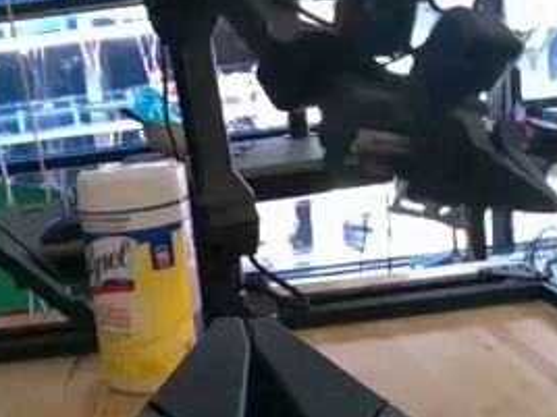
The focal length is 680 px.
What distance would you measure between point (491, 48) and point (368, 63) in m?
0.081

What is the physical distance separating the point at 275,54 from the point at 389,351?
325mm

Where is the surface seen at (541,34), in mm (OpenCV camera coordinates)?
(1295, -870, 3601)

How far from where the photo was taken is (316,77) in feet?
1.679

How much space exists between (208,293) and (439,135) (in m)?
0.379

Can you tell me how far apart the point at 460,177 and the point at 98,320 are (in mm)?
367

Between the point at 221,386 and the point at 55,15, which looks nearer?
the point at 221,386

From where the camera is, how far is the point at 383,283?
85.3 centimetres

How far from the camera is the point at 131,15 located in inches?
131.66

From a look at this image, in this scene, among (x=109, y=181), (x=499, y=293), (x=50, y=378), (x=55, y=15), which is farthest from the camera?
(x=55, y=15)

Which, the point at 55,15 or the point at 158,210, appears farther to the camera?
the point at 55,15

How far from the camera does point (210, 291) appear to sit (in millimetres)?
742

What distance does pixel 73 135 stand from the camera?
3394mm

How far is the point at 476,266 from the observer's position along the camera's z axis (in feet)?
2.943

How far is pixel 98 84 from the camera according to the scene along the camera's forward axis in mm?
3378

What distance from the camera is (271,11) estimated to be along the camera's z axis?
1.903 ft

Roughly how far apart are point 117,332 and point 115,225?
0.345 feet

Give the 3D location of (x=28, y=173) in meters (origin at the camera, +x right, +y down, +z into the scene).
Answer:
(-1.310, -0.186, 3.397)

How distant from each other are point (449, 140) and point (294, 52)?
0.147 m

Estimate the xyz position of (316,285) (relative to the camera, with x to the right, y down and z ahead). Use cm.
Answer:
(4.6, 9.8, 87.2)

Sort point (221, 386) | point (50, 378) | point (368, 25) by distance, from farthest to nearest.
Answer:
point (50, 378)
point (368, 25)
point (221, 386)

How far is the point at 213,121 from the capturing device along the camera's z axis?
0.731 meters

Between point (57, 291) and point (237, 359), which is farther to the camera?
point (57, 291)
